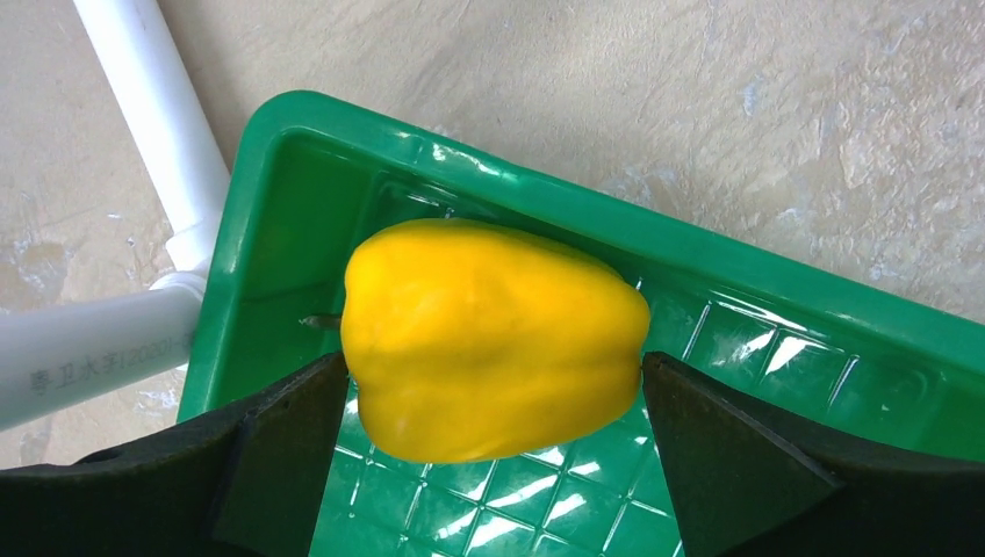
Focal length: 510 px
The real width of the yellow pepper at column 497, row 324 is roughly 0.082 metres.
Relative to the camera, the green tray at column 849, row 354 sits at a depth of 0.177 metres.
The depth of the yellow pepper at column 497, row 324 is 0.125 metres.
